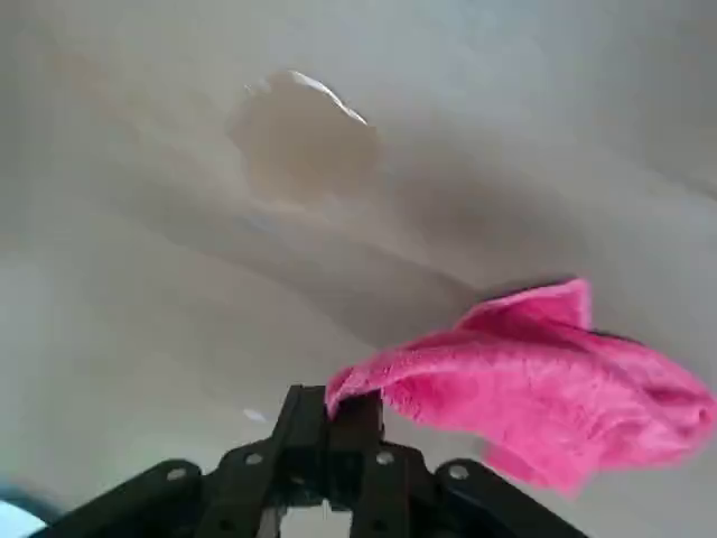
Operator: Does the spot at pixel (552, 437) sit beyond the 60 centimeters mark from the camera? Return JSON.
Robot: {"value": false}
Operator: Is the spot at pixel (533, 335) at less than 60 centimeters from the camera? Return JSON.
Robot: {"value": true}
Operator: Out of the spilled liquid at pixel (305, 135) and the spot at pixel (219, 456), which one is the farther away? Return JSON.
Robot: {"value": "spot at pixel (219, 456)"}
